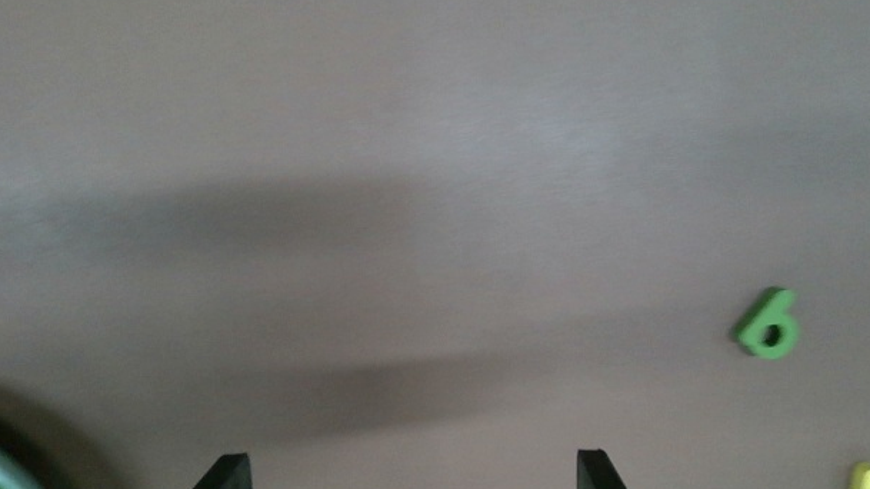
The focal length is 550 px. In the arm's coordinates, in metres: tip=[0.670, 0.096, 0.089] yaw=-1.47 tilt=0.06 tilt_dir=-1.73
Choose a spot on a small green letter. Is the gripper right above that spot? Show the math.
Small green letter: pixel (767, 331)
Where the gripper would land: (415, 360)
Error right in the image: about 0.172 m
Error up in the image: about 0.009 m
Image right, in the arm's axes = (cos(yaw), sin(yaw)) = (cos(-1.47), sin(-1.47)) = (0.101, -0.995)
Image up, in the arm's axes = (-sin(yaw), cos(yaw)) = (0.995, 0.101)
Move = error right * image right + error up * image up = 0.172 * (0.101, -0.995) + 0.009 * (0.995, 0.101) = (0.026, -0.170) m
Target = tip + move = (0.670, 0.096) + (0.026, -0.170) = (0.696, -0.074) m
Distance to move = sqrt(0.026^2 + (-0.170)^2) = 0.172 m
Lined up (within 0.02 m)? 0.172 >= 0.02, so no
